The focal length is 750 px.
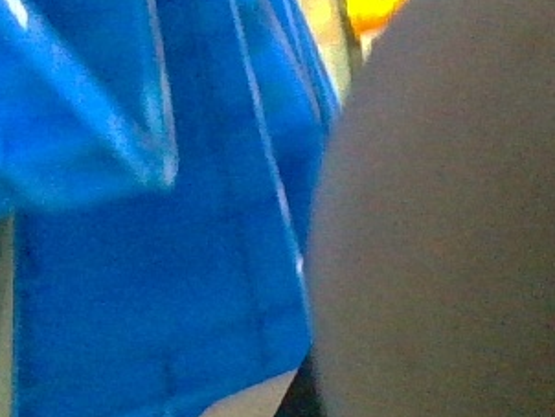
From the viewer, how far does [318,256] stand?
72 millimetres

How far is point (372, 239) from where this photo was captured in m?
0.066

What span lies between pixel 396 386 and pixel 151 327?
1.087 feet

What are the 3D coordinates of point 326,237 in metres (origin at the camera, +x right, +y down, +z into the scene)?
(0.005, 0.003, 0.070)

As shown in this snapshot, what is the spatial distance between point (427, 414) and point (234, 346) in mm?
309

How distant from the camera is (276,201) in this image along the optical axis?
405 mm

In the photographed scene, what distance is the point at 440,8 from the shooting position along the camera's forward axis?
0.219ft

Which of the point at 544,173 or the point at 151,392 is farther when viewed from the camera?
the point at 151,392

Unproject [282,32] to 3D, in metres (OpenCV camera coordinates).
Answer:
(0.004, -0.177, 0.731)

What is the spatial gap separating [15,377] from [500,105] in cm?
36.9

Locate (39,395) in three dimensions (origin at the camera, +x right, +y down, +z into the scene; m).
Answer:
(-0.116, 0.091, 0.380)

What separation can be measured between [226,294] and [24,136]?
231 mm

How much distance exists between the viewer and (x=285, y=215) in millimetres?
399

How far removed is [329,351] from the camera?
0.226 feet

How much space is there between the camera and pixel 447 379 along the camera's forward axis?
61mm

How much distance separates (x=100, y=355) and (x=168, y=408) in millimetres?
50

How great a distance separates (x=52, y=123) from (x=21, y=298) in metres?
0.272

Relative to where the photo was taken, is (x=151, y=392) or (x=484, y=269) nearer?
(x=484, y=269)

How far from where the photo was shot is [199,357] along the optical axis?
0.369m

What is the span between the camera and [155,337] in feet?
1.252
